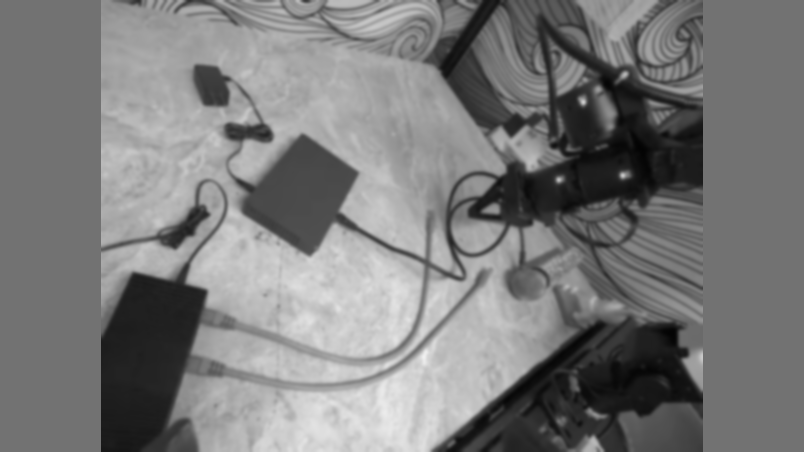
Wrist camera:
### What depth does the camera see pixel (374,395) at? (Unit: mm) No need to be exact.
343 millimetres

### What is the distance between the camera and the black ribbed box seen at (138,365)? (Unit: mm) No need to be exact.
216 millimetres

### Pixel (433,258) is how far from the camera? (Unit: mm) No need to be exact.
519 millimetres

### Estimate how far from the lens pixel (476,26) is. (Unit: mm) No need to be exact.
921 millimetres

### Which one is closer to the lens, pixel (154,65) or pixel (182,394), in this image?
pixel (182,394)

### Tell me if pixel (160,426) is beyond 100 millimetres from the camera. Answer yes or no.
yes

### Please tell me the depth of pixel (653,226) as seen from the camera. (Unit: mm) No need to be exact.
728 millimetres

